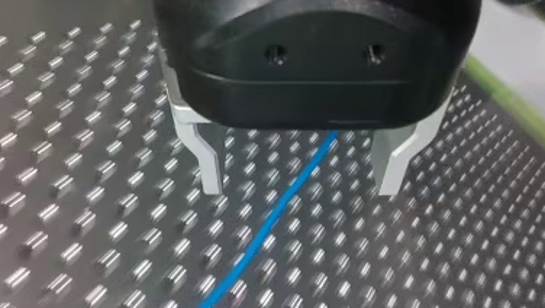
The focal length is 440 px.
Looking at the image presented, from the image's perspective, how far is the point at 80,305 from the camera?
0.536 ft

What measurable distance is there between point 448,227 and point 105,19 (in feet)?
0.829

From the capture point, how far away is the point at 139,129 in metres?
0.228

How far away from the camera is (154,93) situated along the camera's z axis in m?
0.248

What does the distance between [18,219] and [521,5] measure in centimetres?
82.4

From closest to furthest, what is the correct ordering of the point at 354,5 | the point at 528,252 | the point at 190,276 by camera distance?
the point at 354,5 → the point at 190,276 → the point at 528,252

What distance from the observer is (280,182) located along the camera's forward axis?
0.247 meters

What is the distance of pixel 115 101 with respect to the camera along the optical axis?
9.12 inches

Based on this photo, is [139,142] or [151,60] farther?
[151,60]

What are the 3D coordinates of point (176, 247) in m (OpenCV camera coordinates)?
(-0.043, 0.042, 0.195)

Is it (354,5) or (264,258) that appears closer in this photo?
(354,5)

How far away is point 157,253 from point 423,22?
0.152 m

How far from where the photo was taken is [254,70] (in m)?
0.080

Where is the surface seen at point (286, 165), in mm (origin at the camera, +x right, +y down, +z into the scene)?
(8, 7, 258)

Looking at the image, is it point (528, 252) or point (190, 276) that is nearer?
point (190, 276)

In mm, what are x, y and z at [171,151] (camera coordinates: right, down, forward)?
(-52, -1, 228)

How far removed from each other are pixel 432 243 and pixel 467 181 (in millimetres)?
85

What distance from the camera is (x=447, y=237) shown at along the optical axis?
281 millimetres

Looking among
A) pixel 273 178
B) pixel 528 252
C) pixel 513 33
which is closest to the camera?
pixel 273 178

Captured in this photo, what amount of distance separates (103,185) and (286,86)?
0.468 feet

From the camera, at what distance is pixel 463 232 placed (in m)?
0.292

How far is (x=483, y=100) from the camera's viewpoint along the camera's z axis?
0.437 metres

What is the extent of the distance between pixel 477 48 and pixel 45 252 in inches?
20.16
